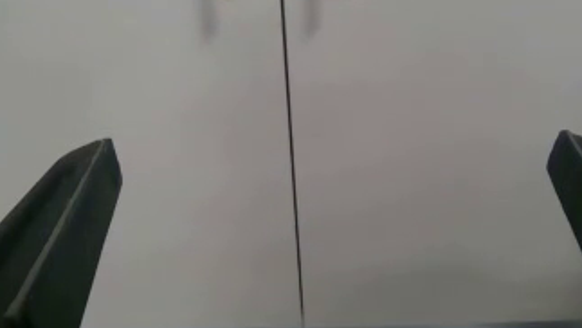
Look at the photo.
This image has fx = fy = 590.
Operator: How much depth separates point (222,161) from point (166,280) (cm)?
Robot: 10.7 centimetres
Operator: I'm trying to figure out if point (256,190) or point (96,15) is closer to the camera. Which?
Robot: Point (96,15)
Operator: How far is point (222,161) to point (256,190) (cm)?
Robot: 4.4 centimetres
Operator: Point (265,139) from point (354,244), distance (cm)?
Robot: 15.5 centimetres
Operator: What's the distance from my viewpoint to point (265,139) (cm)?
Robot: 49.0 centimetres
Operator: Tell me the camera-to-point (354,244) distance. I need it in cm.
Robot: 57.7 centimetres
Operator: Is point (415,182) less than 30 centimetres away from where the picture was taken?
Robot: No
